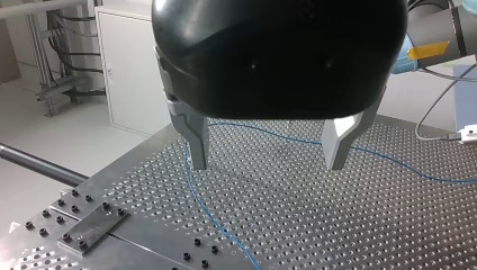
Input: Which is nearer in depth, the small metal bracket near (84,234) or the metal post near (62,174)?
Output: The small metal bracket
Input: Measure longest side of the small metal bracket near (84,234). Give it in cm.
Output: 9.8 cm
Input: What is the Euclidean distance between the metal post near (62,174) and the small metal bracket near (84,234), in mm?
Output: 223 mm
